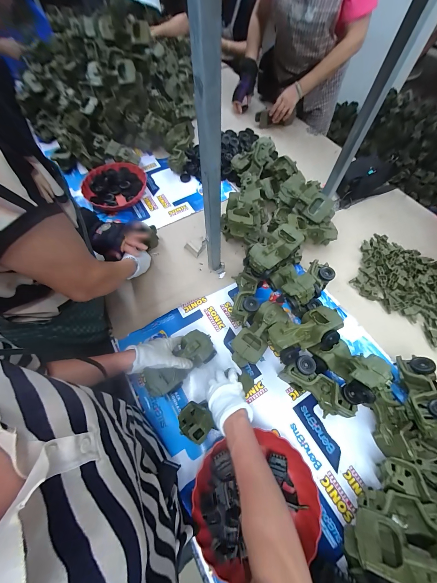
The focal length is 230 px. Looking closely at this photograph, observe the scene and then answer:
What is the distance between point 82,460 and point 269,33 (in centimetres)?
167.1

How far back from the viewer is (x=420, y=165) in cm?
178.7

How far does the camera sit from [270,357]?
628 mm

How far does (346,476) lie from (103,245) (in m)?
0.81

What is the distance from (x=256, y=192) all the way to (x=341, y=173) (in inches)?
10.20

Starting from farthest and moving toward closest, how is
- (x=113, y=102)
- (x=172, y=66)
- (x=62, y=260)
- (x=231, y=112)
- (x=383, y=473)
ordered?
(x=231, y=112), (x=172, y=66), (x=113, y=102), (x=383, y=473), (x=62, y=260)

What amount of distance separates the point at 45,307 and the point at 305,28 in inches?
51.78

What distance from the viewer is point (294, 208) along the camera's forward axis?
820 millimetres

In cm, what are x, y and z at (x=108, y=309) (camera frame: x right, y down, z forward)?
(-32.9, 5.5, 69.4)

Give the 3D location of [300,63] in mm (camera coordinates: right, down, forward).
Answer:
(356, -991, 1009)

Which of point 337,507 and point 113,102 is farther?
point 113,102

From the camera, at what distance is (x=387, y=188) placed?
36.81 inches

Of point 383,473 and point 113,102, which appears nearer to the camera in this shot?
point 383,473

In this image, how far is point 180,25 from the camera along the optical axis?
1388 mm

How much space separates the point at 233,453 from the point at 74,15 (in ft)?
5.21

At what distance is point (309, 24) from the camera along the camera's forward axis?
878 millimetres

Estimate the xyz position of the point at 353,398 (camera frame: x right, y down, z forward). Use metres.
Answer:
(0.299, 0.235, 0.513)

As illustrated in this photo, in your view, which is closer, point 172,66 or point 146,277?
point 146,277

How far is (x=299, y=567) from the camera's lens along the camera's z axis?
23.5cm

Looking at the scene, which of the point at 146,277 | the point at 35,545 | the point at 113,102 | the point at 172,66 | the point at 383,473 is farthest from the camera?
the point at 172,66

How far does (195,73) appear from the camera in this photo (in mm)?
316

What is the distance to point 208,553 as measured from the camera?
0.43 m

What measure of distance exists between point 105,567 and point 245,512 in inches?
7.22
